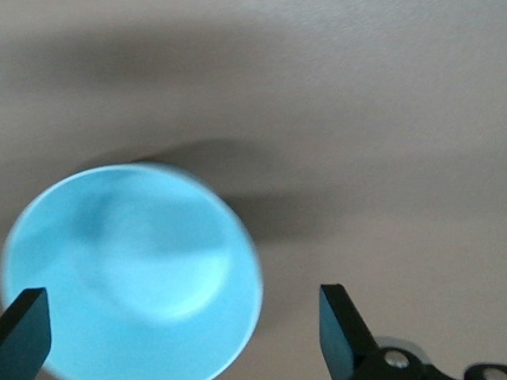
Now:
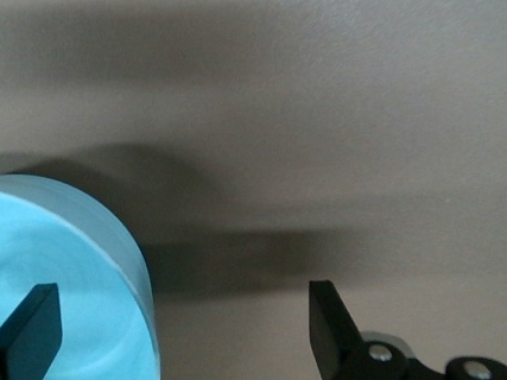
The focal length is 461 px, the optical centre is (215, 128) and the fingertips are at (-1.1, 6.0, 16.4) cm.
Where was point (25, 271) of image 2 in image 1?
[144, 236]
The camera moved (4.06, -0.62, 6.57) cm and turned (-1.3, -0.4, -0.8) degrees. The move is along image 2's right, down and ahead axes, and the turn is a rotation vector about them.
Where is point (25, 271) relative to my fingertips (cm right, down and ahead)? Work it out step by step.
Match in image 1: (144, 236)
Lens distortion: small
With the camera's turn undone = (144, 236) rotated by (1.3, 0.4, 0.8) degrees = (146, 224)
Shift in x = 146 − 25 = 121 px
Pixels from centre = 146 − 215 = -69 px
Depth = (focal length × move right − pixels from centre × move ahead) ÷ shift = (461 × 4.06 − (-69) × 6.57) ÷ 121 = (1871.66 − (-453.33)) ÷ 121 = 2324.99 ÷ 121 = 19.2 cm
Right of the camera = (x − centre x) × depth ÷ focal length = (25 − 215) × 19.2 ÷ 461 = -7.9 cm
Down from the camera = (y − centre y) × depth ÷ focal length = (271 − 128) × 19.2 ÷ 461 = 6.0 cm
Offset = (right, down, depth) − fingertips = (-7.9, 6.0, 19.2) − (-1.1, 6.0, 16.4) = (-6.8, 0.0, 2.8) cm
Would closing now pinch that exact spot? no
